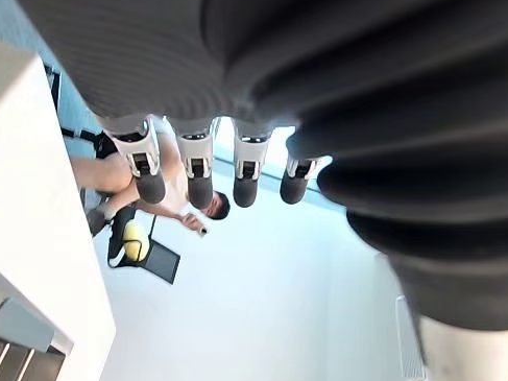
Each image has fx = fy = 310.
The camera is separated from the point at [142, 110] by 9.1 cm.
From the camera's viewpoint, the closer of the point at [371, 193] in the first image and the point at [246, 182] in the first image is the point at [371, 193] in the first image.
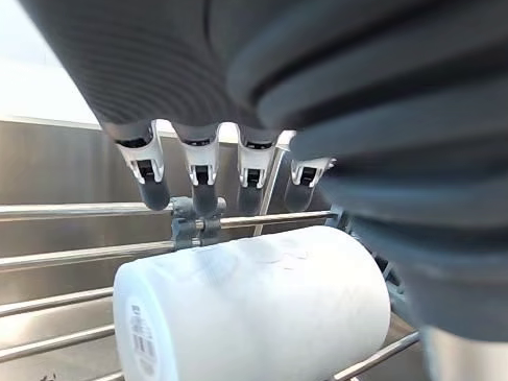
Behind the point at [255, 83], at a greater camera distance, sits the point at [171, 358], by 2.6 cm.
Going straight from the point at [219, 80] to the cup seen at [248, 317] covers 7.3 cm.
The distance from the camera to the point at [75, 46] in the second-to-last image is 7.1 cm.
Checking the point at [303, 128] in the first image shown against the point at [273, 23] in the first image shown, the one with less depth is the point at [273, 23] in the first image shown.
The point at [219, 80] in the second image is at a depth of 7.1 cm.
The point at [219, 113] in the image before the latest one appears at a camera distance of 9.0 cm.
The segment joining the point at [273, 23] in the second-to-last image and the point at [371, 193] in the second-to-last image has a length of 4.0 cm.
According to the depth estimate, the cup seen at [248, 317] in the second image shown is 10.2 cm from the camera.
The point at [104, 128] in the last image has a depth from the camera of 9.7 cm.
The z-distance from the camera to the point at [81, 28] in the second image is 6.2 cm.
